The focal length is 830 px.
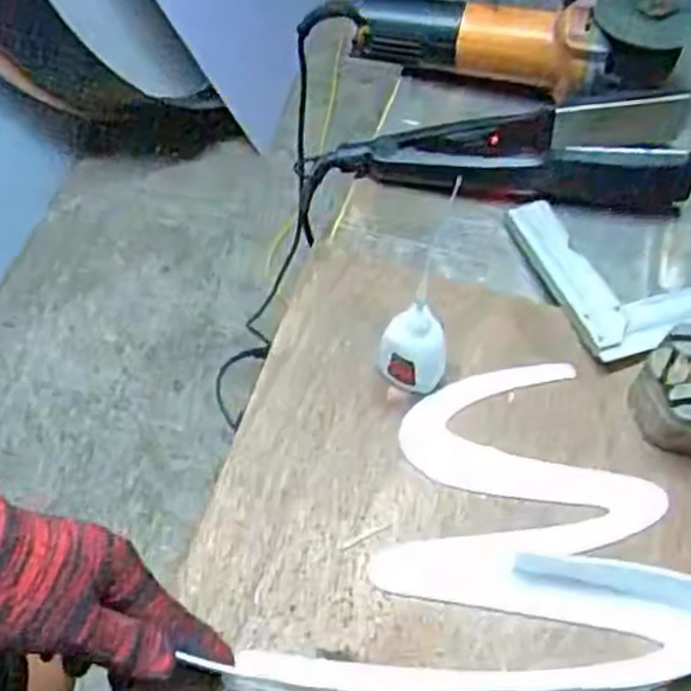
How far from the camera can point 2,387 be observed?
144.0 cm

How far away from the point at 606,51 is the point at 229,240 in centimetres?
98.9

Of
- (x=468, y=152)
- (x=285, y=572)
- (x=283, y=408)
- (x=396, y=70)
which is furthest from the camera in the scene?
(x=396, y=70)

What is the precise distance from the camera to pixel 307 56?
2.534 ft

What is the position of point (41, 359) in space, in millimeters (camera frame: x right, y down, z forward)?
(-534, 24, 1471)

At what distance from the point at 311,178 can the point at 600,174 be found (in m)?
0.230

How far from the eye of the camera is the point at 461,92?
2.327 feet

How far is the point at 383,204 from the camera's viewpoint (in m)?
0.672

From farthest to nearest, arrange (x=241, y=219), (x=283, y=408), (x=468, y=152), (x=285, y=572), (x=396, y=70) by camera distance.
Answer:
1. (x=241, y=219)
2. (x=396, y=70)
3. (x=468, y=152)
4. (x=283, y=408)
5. (x=285, y=572)

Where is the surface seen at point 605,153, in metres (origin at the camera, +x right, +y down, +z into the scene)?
(0.193, -0.143, 0.615)

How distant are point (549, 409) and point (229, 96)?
1.129 m

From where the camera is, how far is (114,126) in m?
1.612

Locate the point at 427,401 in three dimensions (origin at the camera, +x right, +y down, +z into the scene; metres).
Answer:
(0.056, 0.038, 0.563)

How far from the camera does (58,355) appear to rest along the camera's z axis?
147.4 cm

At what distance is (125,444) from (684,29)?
1.069m

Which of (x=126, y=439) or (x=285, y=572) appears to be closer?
(x=285, y=572)

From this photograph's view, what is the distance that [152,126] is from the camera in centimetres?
163.8

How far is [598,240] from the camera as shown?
63.7cm

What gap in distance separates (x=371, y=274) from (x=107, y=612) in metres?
0.303

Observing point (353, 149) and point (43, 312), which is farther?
point (43, 312)

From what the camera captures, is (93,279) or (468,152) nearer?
(468,152)

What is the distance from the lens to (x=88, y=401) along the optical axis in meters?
1.408

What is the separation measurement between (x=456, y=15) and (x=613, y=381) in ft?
1.108
